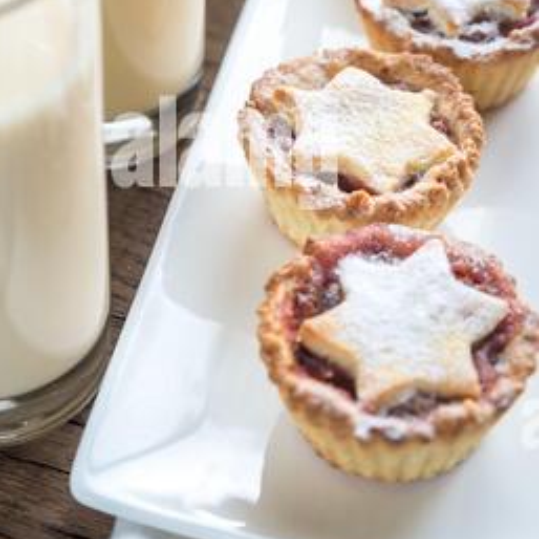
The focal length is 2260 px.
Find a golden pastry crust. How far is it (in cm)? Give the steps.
Location: (359, 204)
Endpoints: (246, 156), (483, 139)
Size in the image = √((483 - 246)² + (156 - 139)²) = 238 px
Actual size ≈ 6.6 cm
Depth = focal length × actual size / size in the image = 2260 × 6.6 / 238 = 62.7 cm
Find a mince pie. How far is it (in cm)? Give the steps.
Location: (359, 141)
Endpoints: (244, 145), (483, 137)
Size in the image = √((483 - 244)² + (145 - 137)²) = 239 px
Actual size ≈ 6.8 cm
Depth = focal length × actual size / size in the image = 2260 × 6.8 / 239 = 64.3 cm
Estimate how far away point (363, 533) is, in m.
0.571
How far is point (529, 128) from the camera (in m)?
0.681
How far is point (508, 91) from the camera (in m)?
0.684
